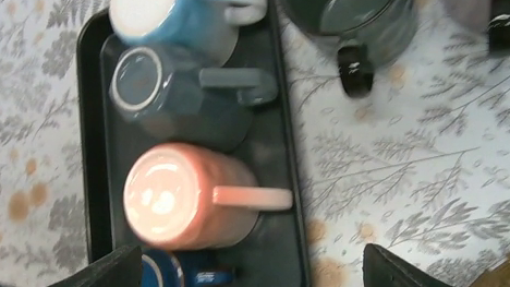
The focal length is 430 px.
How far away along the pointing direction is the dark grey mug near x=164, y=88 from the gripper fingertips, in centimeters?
17.7 cm.
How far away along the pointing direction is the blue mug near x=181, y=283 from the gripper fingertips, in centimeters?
8.9 cm.
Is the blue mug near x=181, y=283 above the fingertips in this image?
No.
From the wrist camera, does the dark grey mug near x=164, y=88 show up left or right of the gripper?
Left.
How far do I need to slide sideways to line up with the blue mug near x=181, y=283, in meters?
Left 0.059 m.
